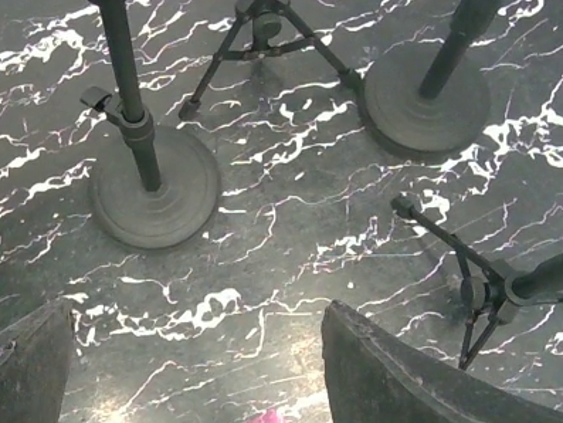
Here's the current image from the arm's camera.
**Which way should the camera turn, left or right, for the black stand at x=424, y=105 to leave the frame before whatever is at the centre of the current view does?**
left

**Cropping away the half of the image with the part of the black stand at x=424, y=105, which half would be kept, left or right?**
left

